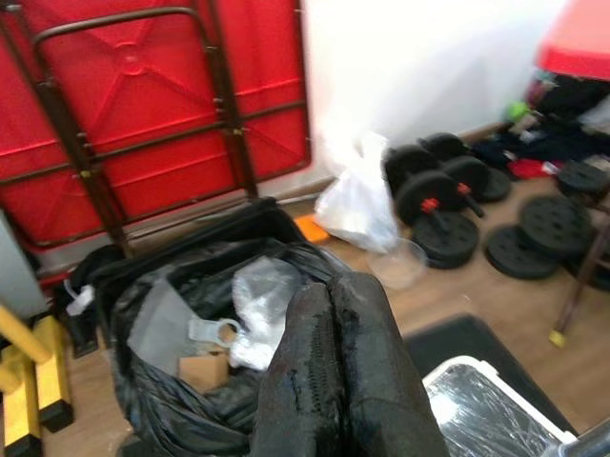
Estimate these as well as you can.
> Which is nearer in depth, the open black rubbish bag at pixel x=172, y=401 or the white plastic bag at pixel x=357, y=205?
the open black rubbish bag
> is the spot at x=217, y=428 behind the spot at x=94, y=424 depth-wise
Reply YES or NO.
NO
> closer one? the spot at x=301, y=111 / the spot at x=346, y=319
the spot at x=346, y=319
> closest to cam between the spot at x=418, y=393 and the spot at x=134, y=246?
the spot at x=418, y=393
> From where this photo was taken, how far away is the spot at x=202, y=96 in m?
about 0.995 meters
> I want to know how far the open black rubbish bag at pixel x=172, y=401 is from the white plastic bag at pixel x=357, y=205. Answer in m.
about 0.751 meters
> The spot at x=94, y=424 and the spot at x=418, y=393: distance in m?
about 1.089 meters
